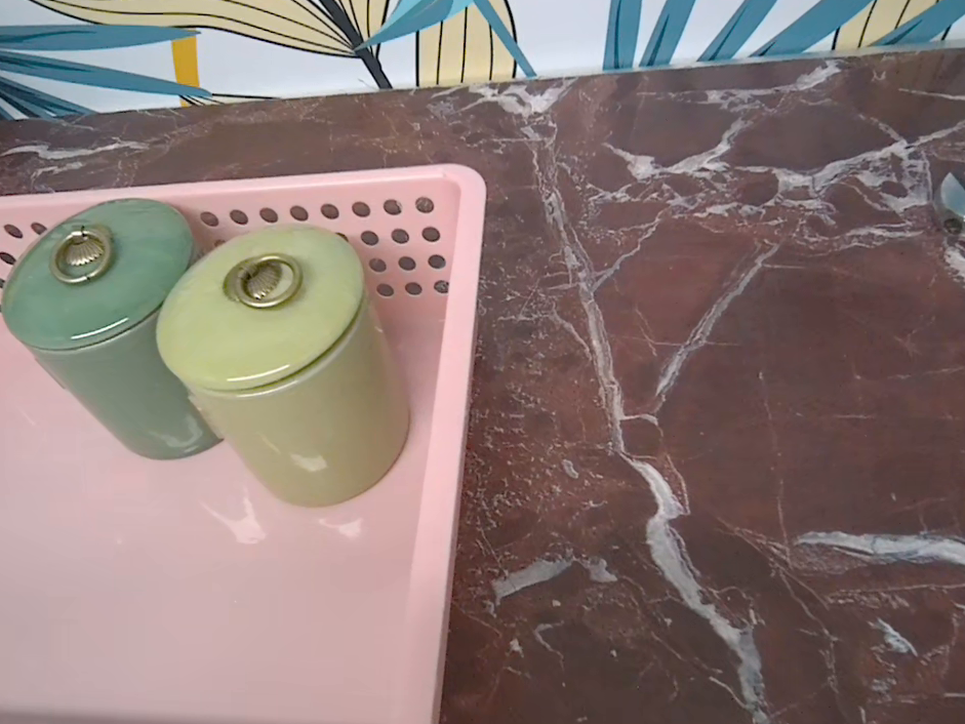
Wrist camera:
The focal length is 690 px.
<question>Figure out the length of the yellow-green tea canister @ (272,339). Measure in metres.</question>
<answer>about 0.109 metres</answer>
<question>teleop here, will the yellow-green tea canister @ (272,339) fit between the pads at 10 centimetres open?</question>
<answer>yes</answer>
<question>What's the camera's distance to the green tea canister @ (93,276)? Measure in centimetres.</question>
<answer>about 27.1 centimetres</answer>
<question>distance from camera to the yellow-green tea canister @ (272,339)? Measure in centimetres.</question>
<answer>about 24.1 centimetres</answer>
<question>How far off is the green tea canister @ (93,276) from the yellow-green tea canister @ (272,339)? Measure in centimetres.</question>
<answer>about 8.8 centimetres</answer>
